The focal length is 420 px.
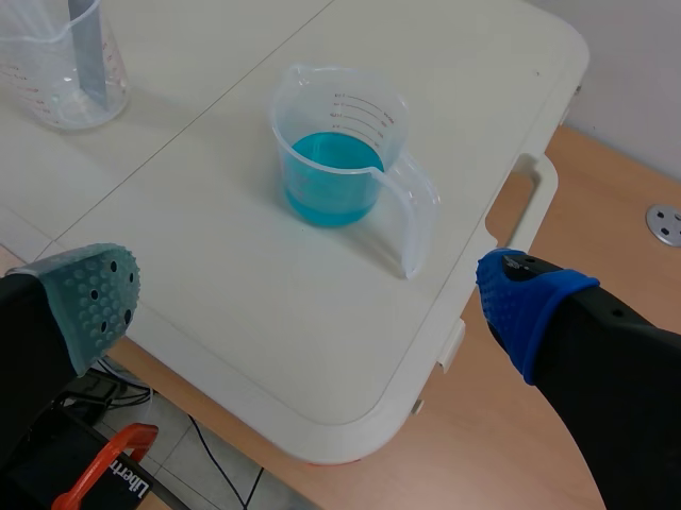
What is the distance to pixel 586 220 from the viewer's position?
2.181 feet

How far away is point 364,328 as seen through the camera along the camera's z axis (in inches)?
11.75

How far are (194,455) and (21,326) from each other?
3.592 feet

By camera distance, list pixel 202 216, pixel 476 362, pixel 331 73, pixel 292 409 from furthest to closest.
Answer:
pixel 476 362 > pixel 202 216 > pixel 331 73 > pixel 292 409

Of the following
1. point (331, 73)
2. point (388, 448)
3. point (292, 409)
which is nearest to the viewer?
point (292, 409)

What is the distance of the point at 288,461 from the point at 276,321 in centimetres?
17.4

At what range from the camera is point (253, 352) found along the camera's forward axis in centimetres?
28.1

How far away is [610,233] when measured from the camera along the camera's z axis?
26.09 inches

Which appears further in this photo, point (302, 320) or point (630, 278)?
point (630, 278)

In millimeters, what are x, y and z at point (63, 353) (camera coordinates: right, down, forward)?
(-60, 21, 86)

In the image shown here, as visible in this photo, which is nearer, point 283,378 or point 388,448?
point 283,378

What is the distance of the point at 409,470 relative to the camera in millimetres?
442

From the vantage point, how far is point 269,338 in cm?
28.6

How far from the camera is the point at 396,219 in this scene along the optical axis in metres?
0.341

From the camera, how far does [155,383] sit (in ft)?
0.919

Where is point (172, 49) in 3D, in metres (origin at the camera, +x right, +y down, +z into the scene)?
(-0.165, -0.194, 0.391)

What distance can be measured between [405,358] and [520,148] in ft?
0.779

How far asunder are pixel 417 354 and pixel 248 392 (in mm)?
118

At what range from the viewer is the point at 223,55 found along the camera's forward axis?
1.300 feet

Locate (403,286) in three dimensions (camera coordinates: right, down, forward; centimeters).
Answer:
(4.3, 2.5, 31.7)

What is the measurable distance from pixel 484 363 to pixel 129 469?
15.87 inches

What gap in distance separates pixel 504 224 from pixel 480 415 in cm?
23.8

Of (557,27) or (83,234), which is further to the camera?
(557,27)
